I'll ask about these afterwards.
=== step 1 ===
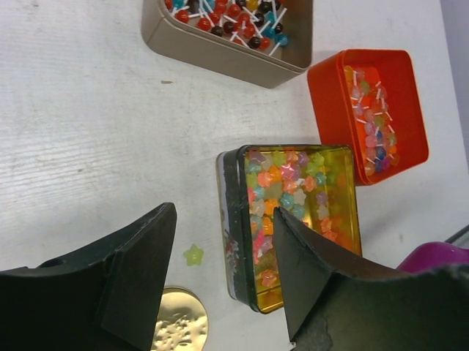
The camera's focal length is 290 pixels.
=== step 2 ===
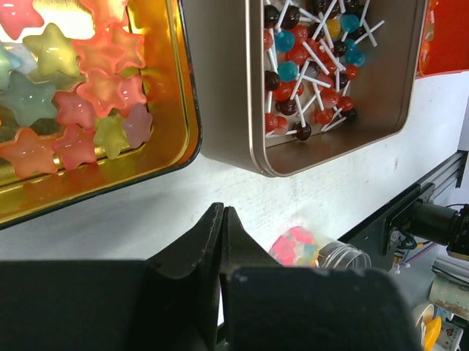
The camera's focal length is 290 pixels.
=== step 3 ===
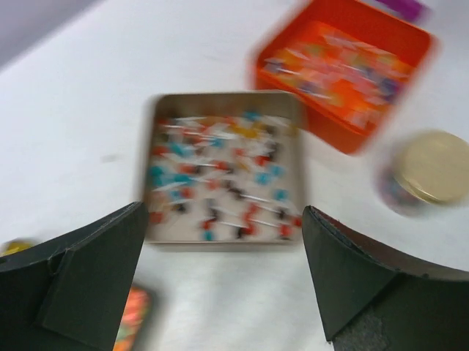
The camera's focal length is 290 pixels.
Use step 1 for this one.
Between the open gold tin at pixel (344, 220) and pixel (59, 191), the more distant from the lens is the open gold tin at pixel (344, 220).
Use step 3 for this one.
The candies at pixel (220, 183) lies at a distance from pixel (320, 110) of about 14.8 cm.
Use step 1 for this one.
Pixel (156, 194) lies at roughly 28.8 cm from the camera.
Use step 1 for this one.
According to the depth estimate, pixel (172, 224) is 14.8 cm from the camera.
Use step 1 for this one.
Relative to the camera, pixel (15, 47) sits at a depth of 23.3 cm.
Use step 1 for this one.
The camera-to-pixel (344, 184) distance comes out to 38.2 cm.
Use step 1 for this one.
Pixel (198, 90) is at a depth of 32.1 cm.
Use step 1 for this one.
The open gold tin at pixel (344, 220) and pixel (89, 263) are 36.7 cm apart.
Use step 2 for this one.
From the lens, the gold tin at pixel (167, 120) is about 14.5 cm away.
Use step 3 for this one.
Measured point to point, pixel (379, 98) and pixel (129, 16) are 42.4 cm apart.
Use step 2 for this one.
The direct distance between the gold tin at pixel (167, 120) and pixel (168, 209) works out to 6.1 cm.
